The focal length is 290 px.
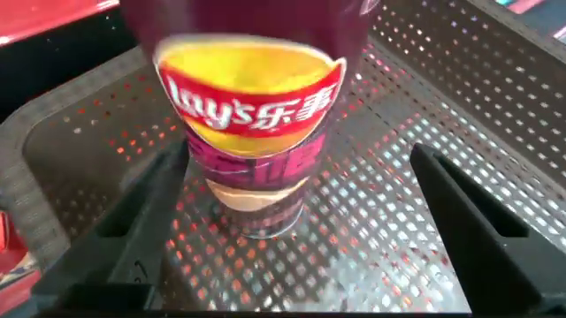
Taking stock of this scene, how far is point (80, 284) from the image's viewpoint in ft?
0.197

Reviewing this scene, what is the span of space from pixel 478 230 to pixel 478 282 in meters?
0.015

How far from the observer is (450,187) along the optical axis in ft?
0.312

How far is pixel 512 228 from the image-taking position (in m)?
0.080

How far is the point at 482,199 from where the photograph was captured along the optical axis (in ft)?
0.293

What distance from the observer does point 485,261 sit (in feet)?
0.257

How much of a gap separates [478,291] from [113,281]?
0.312 feet

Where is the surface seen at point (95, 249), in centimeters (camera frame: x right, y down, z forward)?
(-4.4, 2.2, 6.8)

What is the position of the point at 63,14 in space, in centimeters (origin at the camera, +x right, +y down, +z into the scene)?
(-13.0, -8.6, 17.1)

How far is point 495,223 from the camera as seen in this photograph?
8.3cm

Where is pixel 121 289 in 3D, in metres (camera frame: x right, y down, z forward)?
(-0.034, 0.028, 0.060)

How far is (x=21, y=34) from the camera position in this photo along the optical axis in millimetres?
163

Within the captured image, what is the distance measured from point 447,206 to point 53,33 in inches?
8.96

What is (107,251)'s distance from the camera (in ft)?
0.222

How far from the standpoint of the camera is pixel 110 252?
68 mm

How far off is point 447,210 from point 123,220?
10.1 cm
